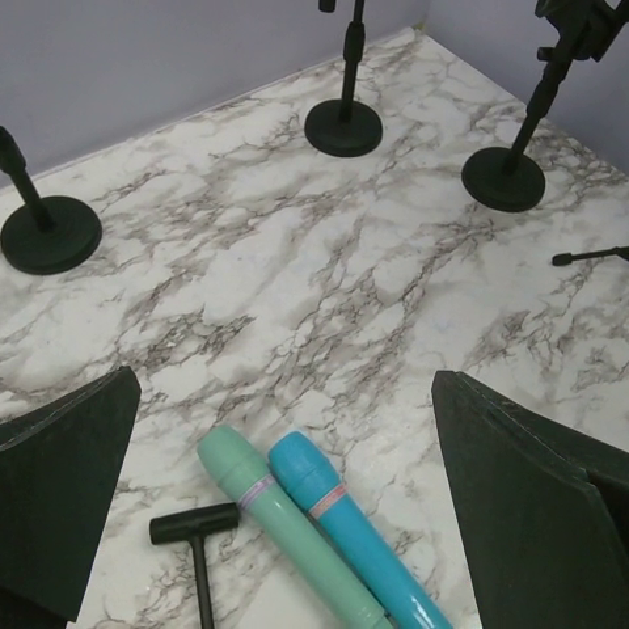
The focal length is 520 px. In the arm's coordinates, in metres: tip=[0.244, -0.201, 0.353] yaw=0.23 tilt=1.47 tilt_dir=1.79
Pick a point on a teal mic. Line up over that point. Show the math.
Teal mic: pixel (282, 523)
Going straight down, the gripper lands at: (276, 568)
Gap right in the picture: about 0.004 m
Gap up in the picture: about 0.029 m
Picture right, in the arm's axes = (cos(yaw), sin(yaw)) = (cos(0.23), sin(0.23)) = (0.974, 0.228)
Picture up, in the arm's axes = (-sin(yaw), cos(yaw)) = (-0.228, 0.974)
Move = gap right * picture right + gap up * picture up = 0.004 * (0.974, 0.228) + 0.029 * (-0.228, 0.974) = (-0.003, 0.029) m
Target = tip + move = (0.244, -0.201) + (-0.003, 0.029) = (0.241, -0.172) m
Distance to move = sqrt((-0.003)^2 + 0.029^2) = 0.029 m
Already lined up (within 0.02 m)? 0.029 >= 0.02, so no
